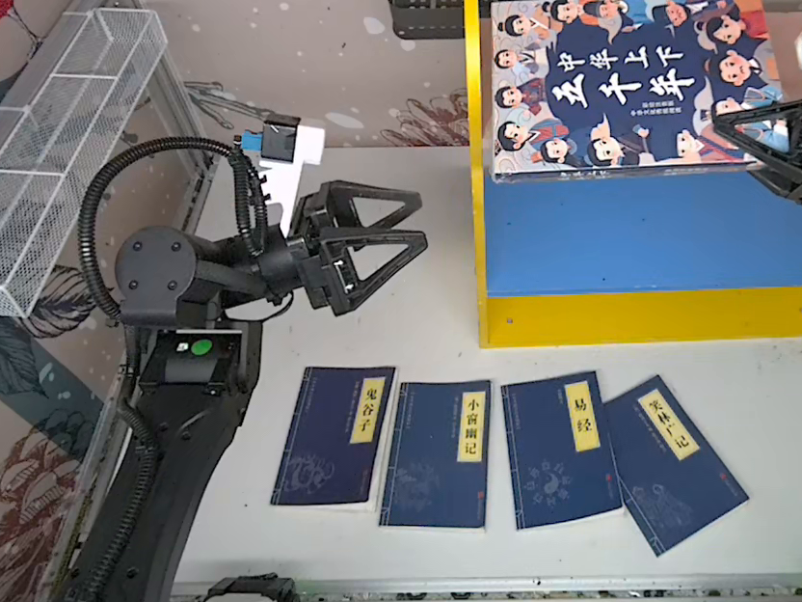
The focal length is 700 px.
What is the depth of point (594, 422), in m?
0.887
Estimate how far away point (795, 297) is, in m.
1.024
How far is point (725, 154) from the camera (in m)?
0.555
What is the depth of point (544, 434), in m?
0.890
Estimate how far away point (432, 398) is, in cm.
92.6
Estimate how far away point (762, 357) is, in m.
0.977
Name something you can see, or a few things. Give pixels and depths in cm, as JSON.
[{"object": "rightmost tilted blue book", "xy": [667, 472], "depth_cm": 85.8}]
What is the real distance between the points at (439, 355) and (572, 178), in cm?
48.2
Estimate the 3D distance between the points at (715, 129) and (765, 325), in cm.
52.5
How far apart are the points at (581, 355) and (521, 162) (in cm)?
48.5
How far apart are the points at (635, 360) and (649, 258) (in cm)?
14.6
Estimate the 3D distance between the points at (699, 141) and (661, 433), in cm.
47.5
